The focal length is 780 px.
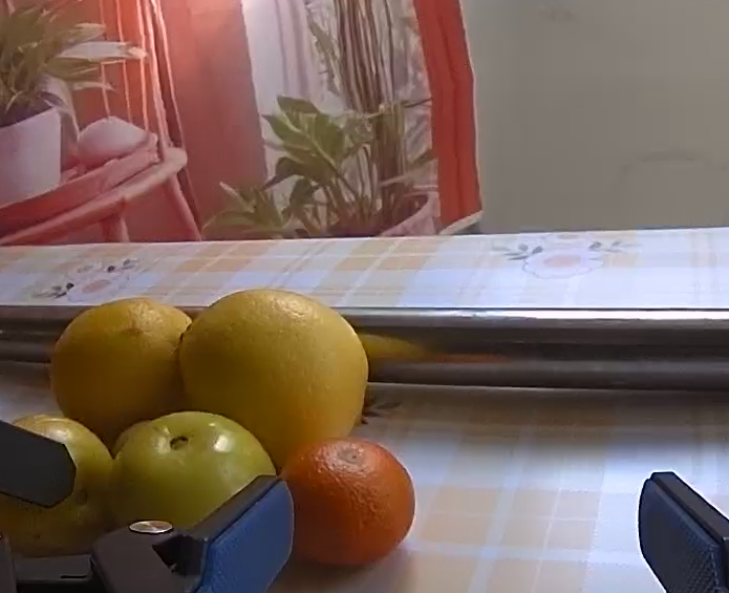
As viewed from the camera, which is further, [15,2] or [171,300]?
[15,2]

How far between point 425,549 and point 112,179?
751 millimetres

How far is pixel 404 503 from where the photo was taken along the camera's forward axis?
0.20m

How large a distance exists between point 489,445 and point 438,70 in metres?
0.98

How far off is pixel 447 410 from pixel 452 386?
0.44 inches

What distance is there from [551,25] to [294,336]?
3.749ft

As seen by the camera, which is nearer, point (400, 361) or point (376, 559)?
point (376, 559)

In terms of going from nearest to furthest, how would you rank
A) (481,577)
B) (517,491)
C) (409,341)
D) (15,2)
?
(481,577) → (517,491) → (409,341) → (15,2)

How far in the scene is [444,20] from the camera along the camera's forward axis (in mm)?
1127

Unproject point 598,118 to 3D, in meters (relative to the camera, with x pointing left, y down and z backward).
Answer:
(-0.393, -0.306, -1.270)

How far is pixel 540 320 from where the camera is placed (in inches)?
10.13

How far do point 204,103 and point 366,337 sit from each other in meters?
0.72

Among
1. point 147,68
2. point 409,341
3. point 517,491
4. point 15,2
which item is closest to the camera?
point 517,491

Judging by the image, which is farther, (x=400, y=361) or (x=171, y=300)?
(x=171, y=300)

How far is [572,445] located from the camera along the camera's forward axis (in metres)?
0.24

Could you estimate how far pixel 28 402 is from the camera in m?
0.33

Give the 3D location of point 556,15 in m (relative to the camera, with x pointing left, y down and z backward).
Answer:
(-0.310, -0.471, -1.220)

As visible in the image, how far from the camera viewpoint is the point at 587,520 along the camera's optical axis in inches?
8.13

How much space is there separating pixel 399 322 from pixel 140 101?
2.275ft

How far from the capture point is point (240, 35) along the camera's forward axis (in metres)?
0.93

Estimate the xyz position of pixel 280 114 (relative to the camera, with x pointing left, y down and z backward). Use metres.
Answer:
(0.112, -0.234, -0.999)

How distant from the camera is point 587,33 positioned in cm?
121.7

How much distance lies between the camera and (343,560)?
0.20 metres
